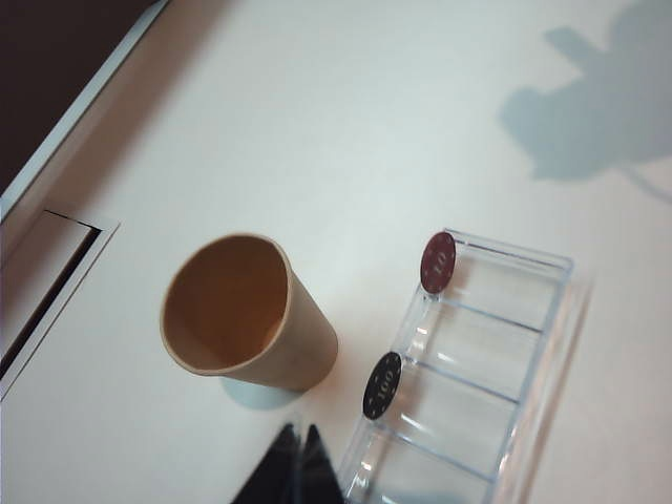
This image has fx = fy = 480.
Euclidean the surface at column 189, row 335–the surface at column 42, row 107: 37 centimeters
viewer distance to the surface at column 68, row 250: 43 centimeters
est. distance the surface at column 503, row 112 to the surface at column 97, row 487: 38 centimeters
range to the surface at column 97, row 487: 31 centimeters
